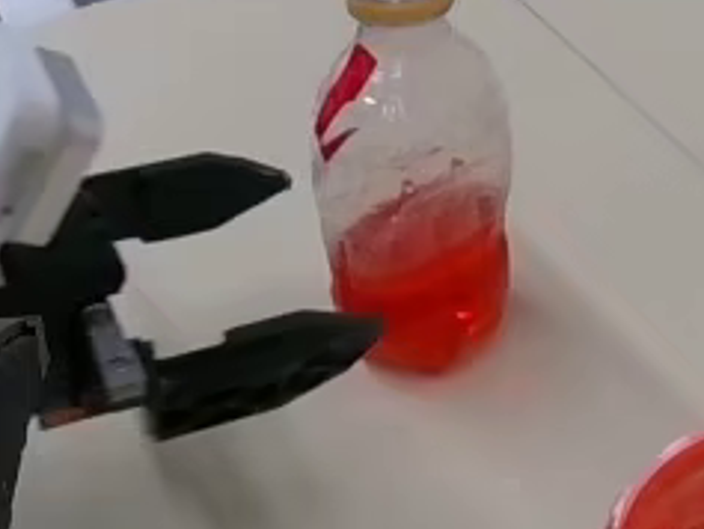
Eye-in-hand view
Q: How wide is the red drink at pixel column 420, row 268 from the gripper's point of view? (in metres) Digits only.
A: 0.060
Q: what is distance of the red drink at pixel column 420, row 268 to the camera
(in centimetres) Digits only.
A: 38.4
